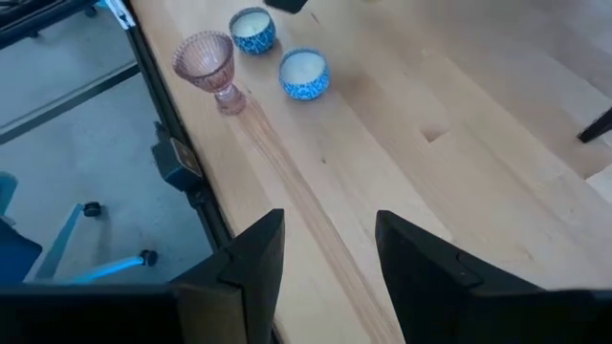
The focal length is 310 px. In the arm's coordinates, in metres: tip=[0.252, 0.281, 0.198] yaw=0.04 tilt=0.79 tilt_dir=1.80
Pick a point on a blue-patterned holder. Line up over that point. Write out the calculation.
Blue-patterned holder: pixel (307, 91)
Going straight down, the gripper lands at: (357, 277)
Offset right in the picture ≈ -0.043 m
Offset up in the picture ≈ 0.210 m
Picture right, in the arm's axes = (cos(yaw), sin(yaw)) = (cos(0.04), sin(0.04)) = (0.999, 0.040)
Picture up, in the arm's axes = (-sin(yaw), cos(yaw)) = (-0.040, 0.999)
Move = offset right * picture right + offset up * picture up = -0.043 * (0.999, 0.040) + 0.210 * (-0.040, 0.999) = (-0.051, 0.208) m
New position = tip + move = (0.252, 0.281) + (-0.051, 0.208) = (0.201, 0.489) m
Distance to move = sqrt((-0.051)^2 + 0.208^2) = 0.214 m
Lined up before the move (within 0.02 m)? 0.214 >= 0.02, so no
